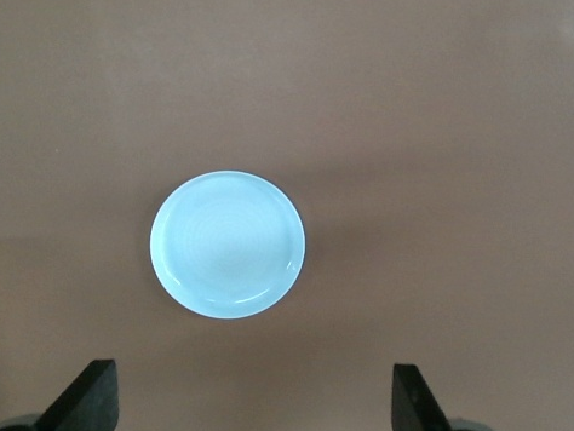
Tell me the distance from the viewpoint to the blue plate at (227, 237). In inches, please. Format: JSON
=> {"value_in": 23}
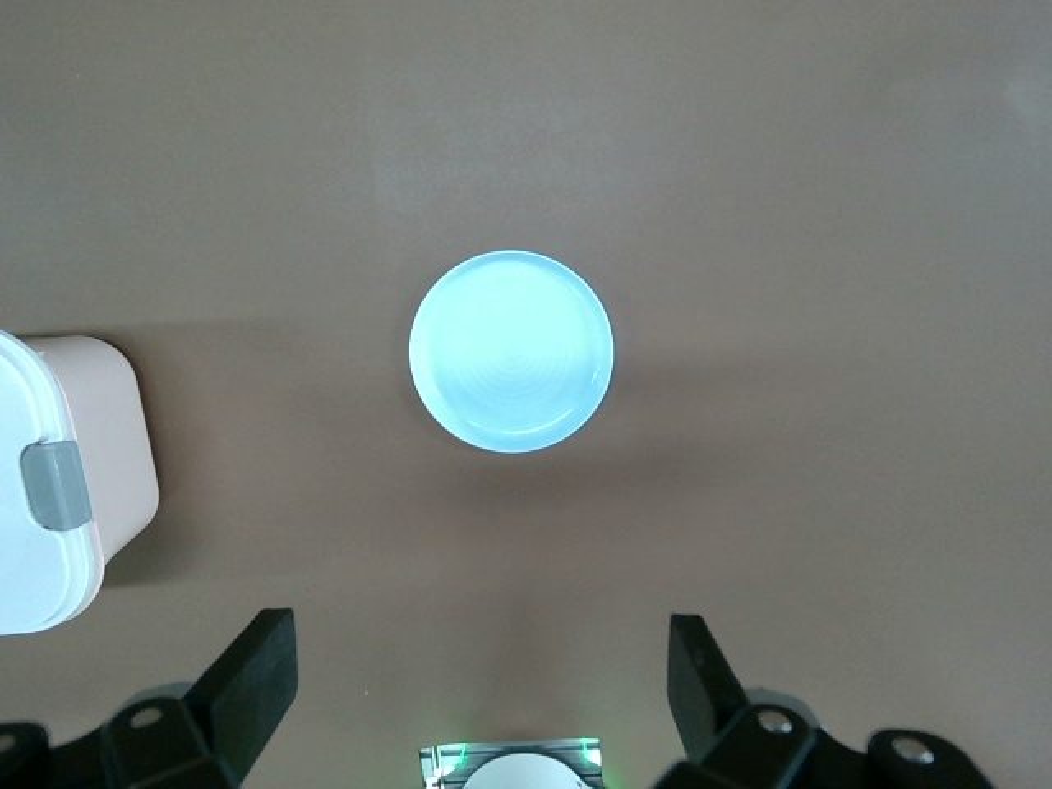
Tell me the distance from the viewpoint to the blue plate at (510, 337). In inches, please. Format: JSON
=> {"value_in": 23}
